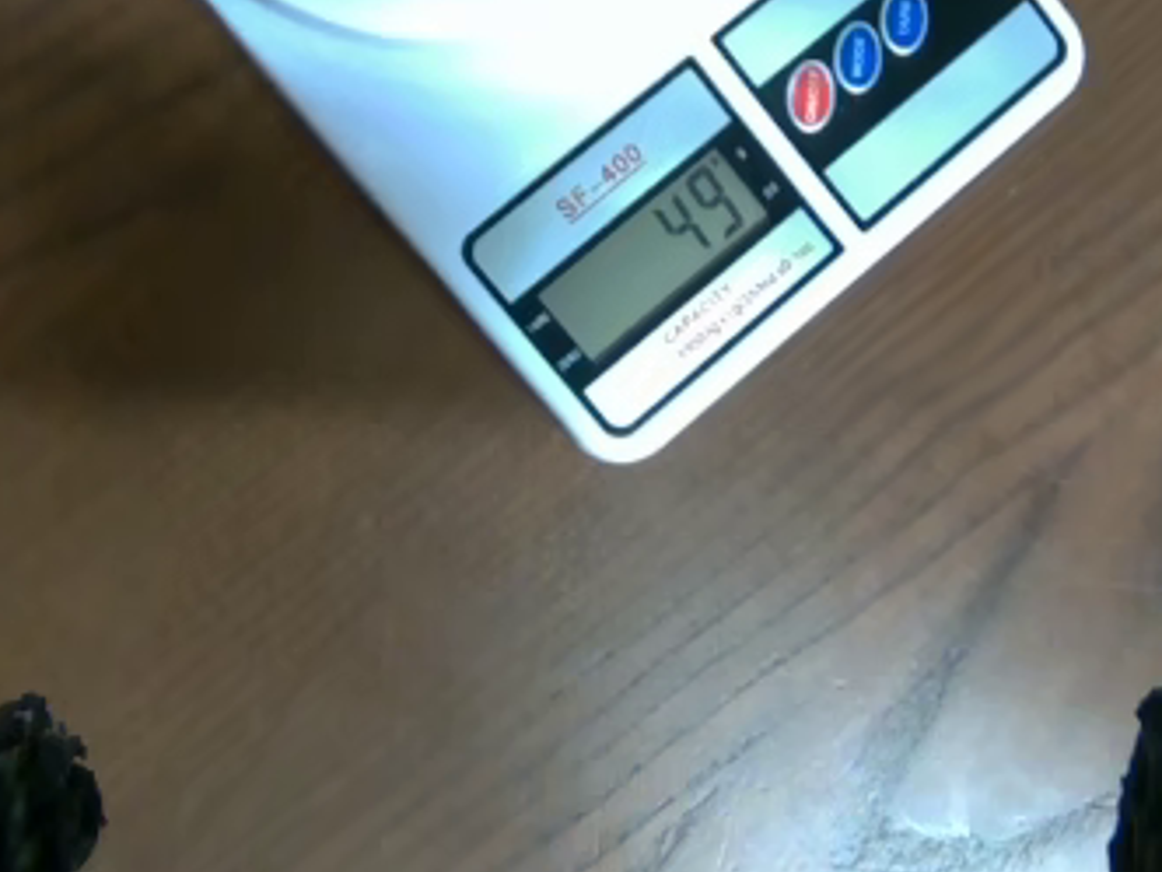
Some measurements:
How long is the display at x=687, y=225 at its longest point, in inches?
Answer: 2.0
